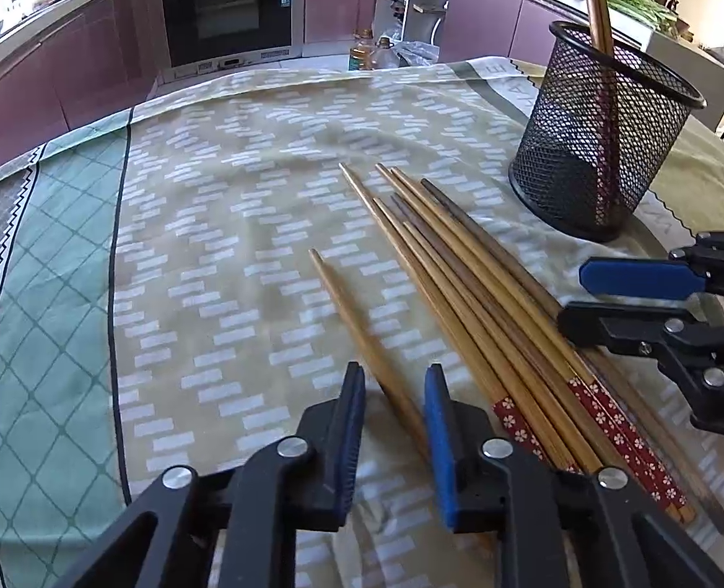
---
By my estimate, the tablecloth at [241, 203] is 7.0 in from the camera.
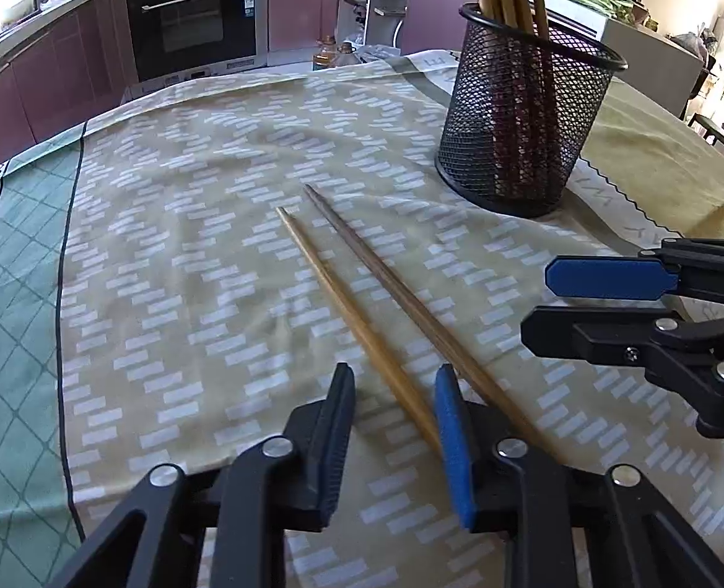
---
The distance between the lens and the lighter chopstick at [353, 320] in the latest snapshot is 5.7 in.
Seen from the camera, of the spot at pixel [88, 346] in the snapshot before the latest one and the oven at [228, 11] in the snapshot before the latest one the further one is the oven at [228, 11] in the snapshot before the latest one.
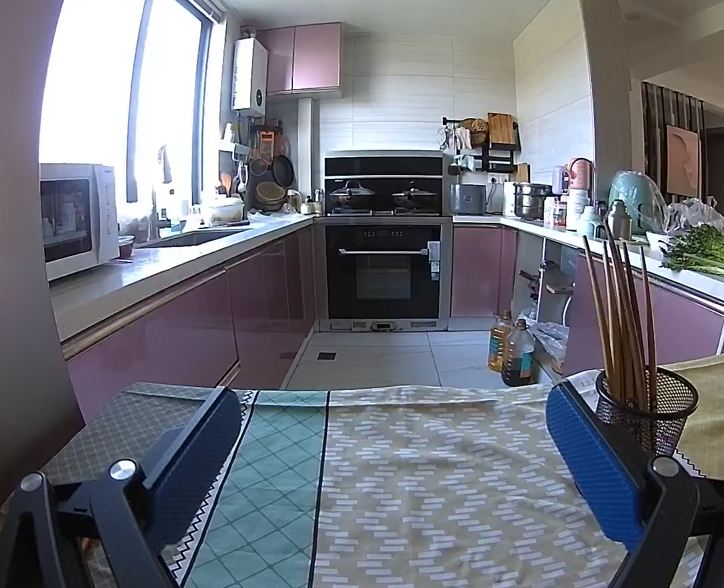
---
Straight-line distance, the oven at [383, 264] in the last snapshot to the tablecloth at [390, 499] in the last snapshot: 88.5 in.
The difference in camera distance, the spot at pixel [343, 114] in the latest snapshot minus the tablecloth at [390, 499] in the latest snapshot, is 98.1 in.
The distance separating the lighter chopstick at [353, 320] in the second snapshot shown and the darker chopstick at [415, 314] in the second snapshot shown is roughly 1.0 in.
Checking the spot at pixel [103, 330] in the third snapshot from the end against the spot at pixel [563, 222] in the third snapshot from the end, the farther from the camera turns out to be the spot at pixel [563, 222] in the third snapshot from the end.
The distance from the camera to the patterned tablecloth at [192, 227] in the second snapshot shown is 6.7 in.
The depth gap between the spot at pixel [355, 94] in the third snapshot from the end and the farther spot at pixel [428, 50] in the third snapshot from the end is 44.0 in.
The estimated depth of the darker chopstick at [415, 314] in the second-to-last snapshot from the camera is 5.9 in.
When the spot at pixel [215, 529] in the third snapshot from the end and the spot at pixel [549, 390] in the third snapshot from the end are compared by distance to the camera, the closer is the spot at pixel [215, 529] in the third snapshot from the end.
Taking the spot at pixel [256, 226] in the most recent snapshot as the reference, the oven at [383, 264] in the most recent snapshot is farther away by 27.4 in.
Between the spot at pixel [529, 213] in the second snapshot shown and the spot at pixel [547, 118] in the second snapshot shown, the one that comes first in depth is the spot at pixel [547, 118] in the second snapshot shown.
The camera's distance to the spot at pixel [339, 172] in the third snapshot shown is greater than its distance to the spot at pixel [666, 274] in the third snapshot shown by 78.3 in.
